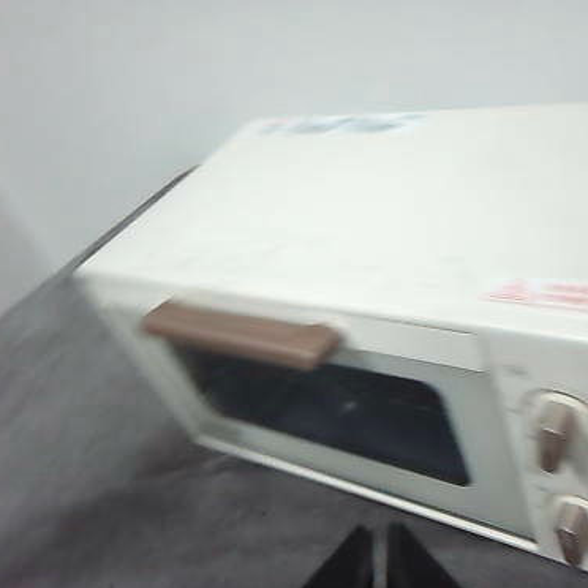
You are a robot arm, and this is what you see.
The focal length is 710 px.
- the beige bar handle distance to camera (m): 0.364
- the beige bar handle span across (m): 0.024
